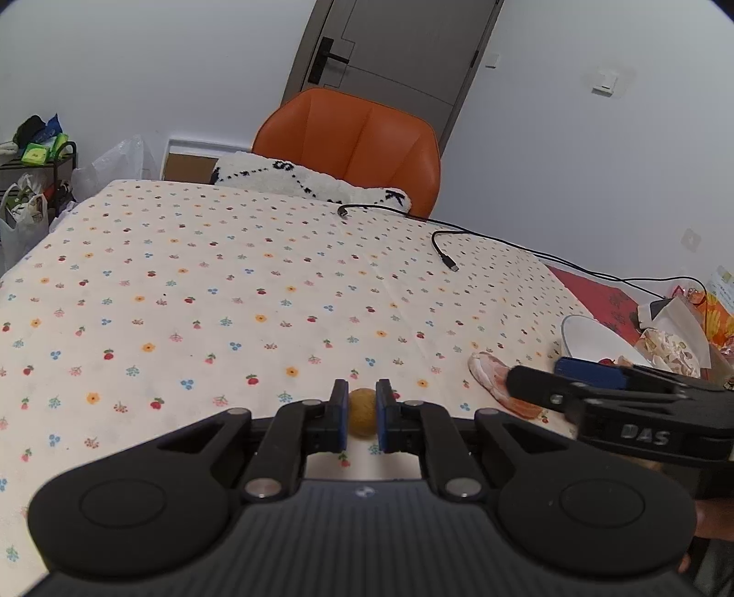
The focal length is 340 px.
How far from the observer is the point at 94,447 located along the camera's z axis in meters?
0.11

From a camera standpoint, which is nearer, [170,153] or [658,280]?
[658,280]

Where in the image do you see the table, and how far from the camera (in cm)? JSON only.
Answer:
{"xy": [229, 285], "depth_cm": 24.2}

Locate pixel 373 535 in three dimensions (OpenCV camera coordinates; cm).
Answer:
(0.1, 3.8, 4.7)

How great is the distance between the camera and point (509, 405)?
0.23 meters

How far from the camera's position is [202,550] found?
40 millimetres

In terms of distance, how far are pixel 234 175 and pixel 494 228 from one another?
105.1 cm

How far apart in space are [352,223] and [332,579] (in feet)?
1.34

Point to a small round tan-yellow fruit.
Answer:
(362, 417)

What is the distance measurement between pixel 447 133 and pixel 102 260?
1780 mm

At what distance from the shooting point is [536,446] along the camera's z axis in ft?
0.25

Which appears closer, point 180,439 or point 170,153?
point 180,439

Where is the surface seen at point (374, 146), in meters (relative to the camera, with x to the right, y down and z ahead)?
(0.021, -0.414, 0.812)

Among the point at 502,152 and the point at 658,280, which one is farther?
the point at 502,152

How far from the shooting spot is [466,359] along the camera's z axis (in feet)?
0.87

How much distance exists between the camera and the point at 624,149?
2.497 ft

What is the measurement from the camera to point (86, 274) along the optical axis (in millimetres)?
191

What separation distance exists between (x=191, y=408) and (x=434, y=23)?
1826 millimetres

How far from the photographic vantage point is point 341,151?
81.9 cm
